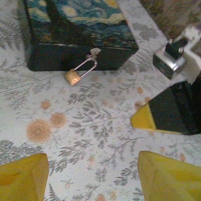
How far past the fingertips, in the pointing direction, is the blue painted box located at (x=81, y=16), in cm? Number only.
31.2

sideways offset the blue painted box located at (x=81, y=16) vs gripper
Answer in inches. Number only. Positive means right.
-0.9

